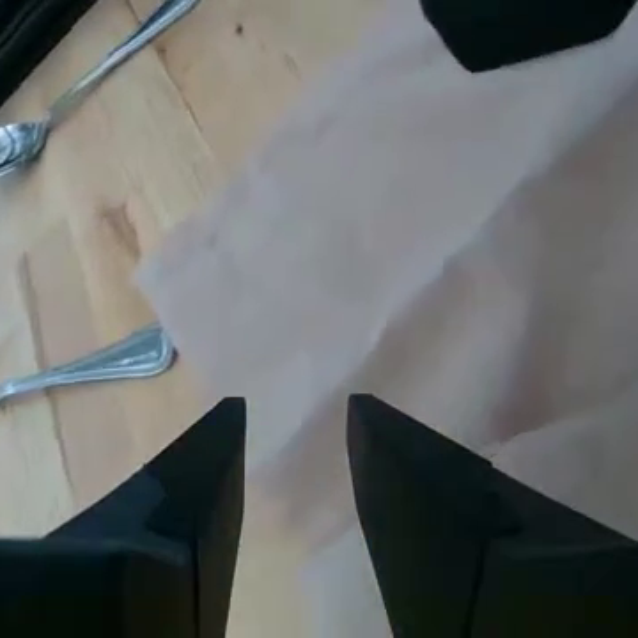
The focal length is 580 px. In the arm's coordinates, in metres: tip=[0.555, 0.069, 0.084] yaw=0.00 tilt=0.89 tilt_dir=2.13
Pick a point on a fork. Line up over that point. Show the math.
Fork: pixel (9, 389)
Going straight down, the gripper lands at: (433, 467)
Offset right in the image: about -0.204 m
Offset up in the image: about 0.053 m
Image right, in the arm's axes = (cos(yaw), sin(yaw)) = (cos(0.00), sin(0.00)) = (1.000, 0.000)
Image up, in the arm's axes = (-sin(yaw), cos(yaw)) = (0.000, 1.000)
Move = offset right * image right + offset up * image up = -0.204 * (1.000, 0.000) + 0.053 * (0.000, 1.000) = (-0.204, 0.053) m
Target = tip + move = (0.555, 0.069) + (-0.204, 0.053) = (0.351, 0.122) m
Distance to move = sqrt((-0.204)^2 + 0.053^2) = 0.211 m
Lined up before moving (within 0.02 m)? 0.211 >= 0.02, so no
